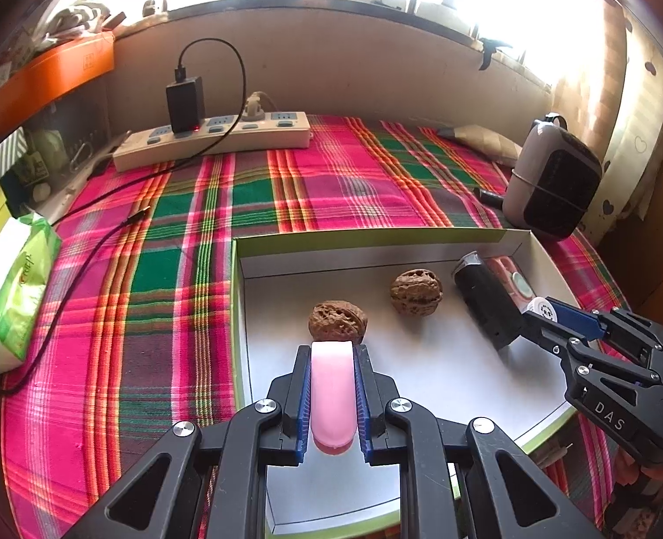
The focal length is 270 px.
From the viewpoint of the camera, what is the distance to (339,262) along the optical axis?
17.1 centimetres

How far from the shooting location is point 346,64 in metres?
0.359

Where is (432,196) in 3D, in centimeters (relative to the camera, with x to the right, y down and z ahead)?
(10.6, -7.8, 26.2)

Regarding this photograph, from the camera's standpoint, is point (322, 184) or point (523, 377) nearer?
point (523, 377)

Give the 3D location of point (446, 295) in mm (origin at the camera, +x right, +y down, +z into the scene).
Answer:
(81, 18, 177)

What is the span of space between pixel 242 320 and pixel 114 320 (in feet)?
0.314

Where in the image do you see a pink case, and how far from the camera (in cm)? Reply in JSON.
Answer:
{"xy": [333, 394], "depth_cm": 9.6}

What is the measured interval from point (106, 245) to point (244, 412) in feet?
0.666

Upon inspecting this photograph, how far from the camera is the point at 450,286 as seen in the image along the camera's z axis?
0.183 metres

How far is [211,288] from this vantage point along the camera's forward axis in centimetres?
15.9

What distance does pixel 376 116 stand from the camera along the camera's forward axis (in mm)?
436

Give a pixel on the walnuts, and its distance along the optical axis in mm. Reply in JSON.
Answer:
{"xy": [338, 322], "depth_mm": 128}

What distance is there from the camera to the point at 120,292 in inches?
5.74

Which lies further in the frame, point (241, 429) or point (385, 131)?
point (385, 131)

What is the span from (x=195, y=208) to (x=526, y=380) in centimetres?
29.3

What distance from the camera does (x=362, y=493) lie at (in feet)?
0.309

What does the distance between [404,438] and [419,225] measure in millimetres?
194

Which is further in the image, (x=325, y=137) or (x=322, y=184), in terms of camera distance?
(x=325, y=137)

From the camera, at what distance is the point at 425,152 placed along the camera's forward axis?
352 millimetres
